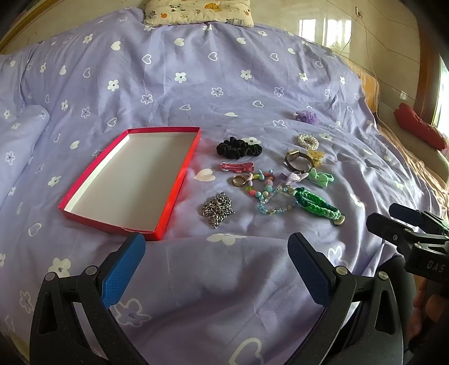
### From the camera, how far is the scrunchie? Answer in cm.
Maybe 32.3 centimetres.

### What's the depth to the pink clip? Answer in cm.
30.2 centimetres, roughly.

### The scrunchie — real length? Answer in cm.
Around 8.3 centimetres, longest side.

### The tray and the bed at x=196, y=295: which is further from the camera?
The tray, it's more distant.

